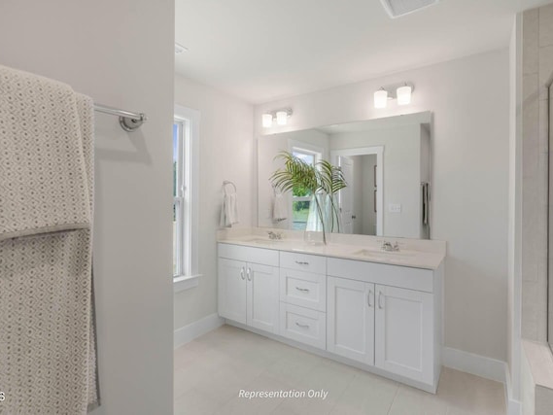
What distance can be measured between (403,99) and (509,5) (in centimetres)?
89

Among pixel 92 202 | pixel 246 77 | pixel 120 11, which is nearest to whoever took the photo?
pixel 92 202

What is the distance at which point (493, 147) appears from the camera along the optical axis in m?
2.20

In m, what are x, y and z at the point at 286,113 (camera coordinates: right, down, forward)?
(0.11, -1.03, 3.24)

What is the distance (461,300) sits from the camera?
2.32m

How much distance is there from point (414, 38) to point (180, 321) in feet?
9.81

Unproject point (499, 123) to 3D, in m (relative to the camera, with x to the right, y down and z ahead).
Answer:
(1.66, -0.62, 2.17)

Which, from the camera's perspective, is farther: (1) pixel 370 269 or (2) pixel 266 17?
(1) pixel 370 269

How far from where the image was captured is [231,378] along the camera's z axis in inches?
86.9

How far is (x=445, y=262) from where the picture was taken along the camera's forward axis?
239cm

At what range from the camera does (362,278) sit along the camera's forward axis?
2.20 m

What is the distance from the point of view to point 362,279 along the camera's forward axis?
2205 millimetres

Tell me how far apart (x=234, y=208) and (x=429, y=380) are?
2218mm

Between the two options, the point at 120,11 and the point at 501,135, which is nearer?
the point at 120,11

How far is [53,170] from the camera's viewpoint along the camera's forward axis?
618 mm

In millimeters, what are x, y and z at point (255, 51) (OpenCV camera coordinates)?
(-161, -1192, 2266)

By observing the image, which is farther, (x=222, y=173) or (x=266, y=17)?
(x=222, y=173)

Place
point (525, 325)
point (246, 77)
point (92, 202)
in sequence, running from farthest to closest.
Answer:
point (246, 77), point (525, 325), point (92, 202)

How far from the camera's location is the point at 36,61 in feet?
2.45

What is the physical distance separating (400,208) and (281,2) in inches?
71.2

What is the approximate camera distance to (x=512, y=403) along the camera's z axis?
1782mm

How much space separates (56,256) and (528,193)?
2.25 metres

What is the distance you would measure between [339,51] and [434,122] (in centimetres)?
98
